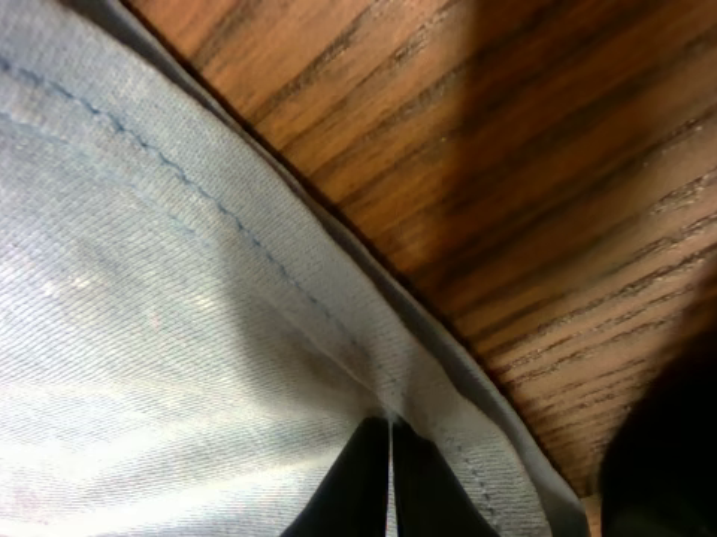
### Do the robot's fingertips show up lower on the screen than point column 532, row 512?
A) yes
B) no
B) no

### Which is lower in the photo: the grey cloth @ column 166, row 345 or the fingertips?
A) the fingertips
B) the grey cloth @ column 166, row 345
A) the fingertips

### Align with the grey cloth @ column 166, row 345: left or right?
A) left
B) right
A) left

